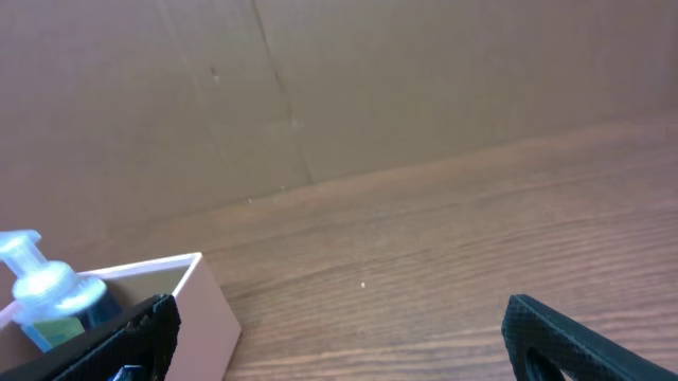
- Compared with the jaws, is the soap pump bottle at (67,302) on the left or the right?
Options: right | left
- left
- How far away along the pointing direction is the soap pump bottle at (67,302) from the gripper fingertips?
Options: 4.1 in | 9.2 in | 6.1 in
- 6.1 in
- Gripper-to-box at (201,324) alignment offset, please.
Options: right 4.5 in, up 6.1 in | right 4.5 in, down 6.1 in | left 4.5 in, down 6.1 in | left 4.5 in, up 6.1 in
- left 4.5 in, down 6.1 in
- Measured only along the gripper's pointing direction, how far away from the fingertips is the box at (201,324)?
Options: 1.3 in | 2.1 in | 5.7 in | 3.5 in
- 5.7 in
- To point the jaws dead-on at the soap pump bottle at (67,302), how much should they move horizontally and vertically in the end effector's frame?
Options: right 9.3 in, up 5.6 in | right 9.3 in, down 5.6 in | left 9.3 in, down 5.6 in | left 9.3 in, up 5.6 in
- left 9.3 in, down 5.6 in
